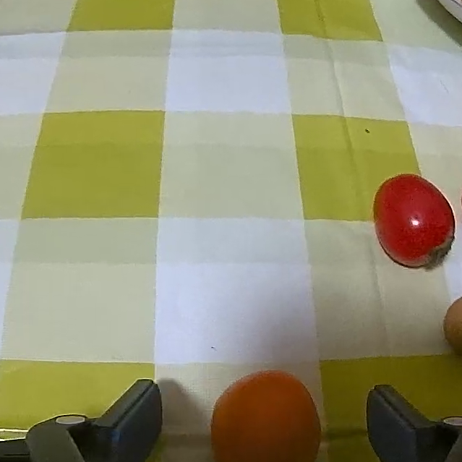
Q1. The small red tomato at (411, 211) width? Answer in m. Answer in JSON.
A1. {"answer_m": 0.031}

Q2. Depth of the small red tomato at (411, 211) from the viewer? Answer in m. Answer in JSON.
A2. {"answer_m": 0.193}

